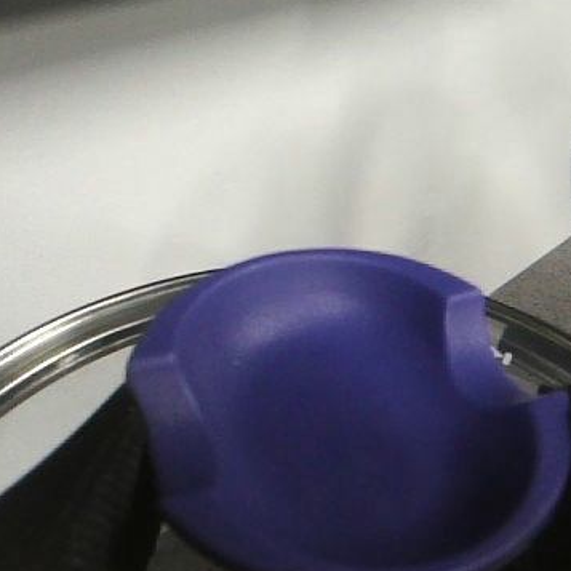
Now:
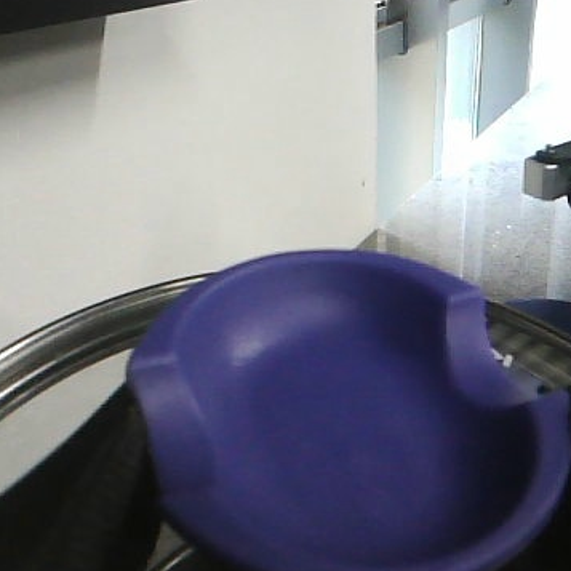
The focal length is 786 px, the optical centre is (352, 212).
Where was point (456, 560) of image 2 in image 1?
on the gripper
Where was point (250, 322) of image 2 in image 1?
moved
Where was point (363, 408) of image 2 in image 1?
moved
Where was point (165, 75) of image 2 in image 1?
out of view
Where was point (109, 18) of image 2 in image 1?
out of view
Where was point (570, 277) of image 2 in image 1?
out of view
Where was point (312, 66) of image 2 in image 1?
out of view
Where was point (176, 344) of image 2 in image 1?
on the gripper
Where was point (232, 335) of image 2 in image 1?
moved
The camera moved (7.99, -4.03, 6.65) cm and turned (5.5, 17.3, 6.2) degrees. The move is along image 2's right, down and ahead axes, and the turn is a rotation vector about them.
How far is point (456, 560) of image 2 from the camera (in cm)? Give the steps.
Match in image 1: it moves with the camera, so can't triangulate
Depth ≈ 8.4 cm
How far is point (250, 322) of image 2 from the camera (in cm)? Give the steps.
Match in image 1: it moved, so can't triangulate
Depth ≈ 11.5 cm
